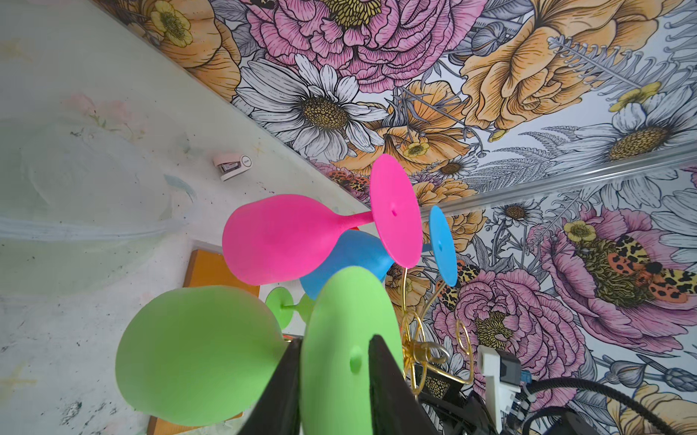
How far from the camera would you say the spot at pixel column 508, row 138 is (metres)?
0.616 m
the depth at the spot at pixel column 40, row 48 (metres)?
0.276 m
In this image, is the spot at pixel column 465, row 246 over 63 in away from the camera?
No
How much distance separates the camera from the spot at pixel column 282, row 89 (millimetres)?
484 mm
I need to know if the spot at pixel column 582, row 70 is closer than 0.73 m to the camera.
Yes
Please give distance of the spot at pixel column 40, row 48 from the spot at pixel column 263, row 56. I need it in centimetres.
27.3 cm
